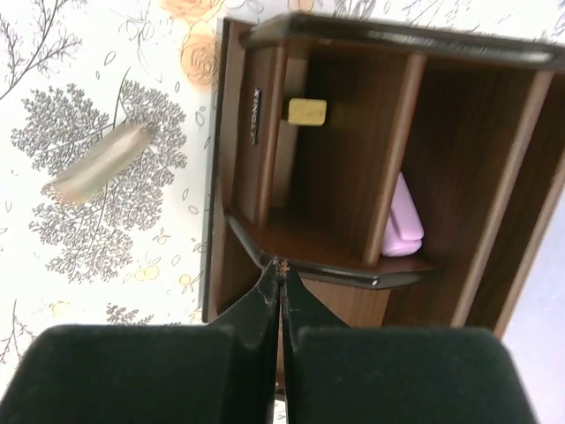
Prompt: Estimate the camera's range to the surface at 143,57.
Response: 19.2 cm

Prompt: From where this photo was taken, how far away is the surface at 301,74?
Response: 20.7 cm

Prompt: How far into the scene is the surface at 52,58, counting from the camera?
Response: 17.7 cm

